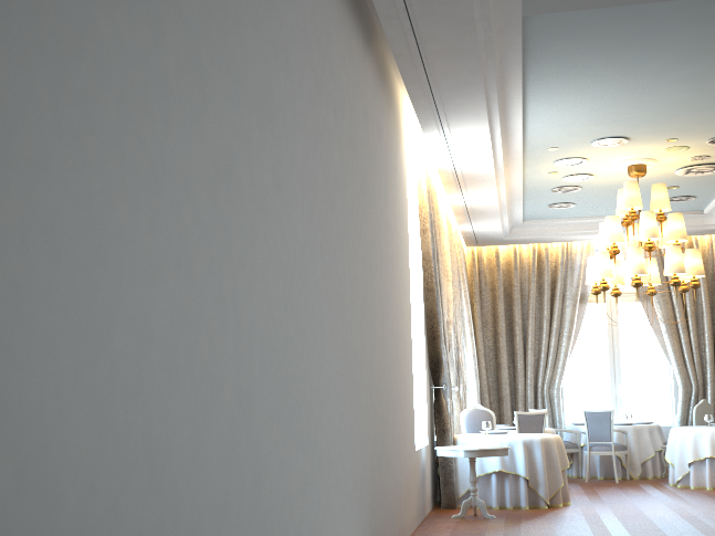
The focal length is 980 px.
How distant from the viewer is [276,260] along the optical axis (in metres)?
4.67

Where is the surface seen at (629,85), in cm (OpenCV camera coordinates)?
(265, -179, 985)

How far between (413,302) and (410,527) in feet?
10.3

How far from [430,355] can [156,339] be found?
30.2ft

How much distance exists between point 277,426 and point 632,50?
5782 millimetres

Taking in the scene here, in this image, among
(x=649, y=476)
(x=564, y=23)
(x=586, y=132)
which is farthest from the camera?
(x=649, y=476)

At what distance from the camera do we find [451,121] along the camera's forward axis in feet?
32.6

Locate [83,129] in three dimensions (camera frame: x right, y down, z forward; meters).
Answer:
(-0.73, -0.37, 2.59)

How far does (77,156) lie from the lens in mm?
2545

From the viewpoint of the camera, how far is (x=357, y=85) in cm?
744

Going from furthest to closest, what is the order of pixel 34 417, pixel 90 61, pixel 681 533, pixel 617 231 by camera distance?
pixel 617 231
pixel 681 533
pixel 90 61
pixel 34 417

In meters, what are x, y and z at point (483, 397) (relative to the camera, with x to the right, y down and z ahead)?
(2.25, 2.32, 17.76)

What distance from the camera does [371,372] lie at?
7496 mm

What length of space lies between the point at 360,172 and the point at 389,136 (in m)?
1.96

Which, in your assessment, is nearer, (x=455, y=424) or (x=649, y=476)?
(x=455, y=424)

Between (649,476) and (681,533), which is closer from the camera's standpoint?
(681,533)

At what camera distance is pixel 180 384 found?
3250mm

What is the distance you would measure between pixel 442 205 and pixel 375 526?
24.2 ft

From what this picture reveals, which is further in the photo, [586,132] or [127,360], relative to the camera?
[586,132]

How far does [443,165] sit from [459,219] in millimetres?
3660

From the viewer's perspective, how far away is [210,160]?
12.1 feet

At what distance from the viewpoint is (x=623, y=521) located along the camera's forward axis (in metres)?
10.5

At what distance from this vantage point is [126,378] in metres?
2.80
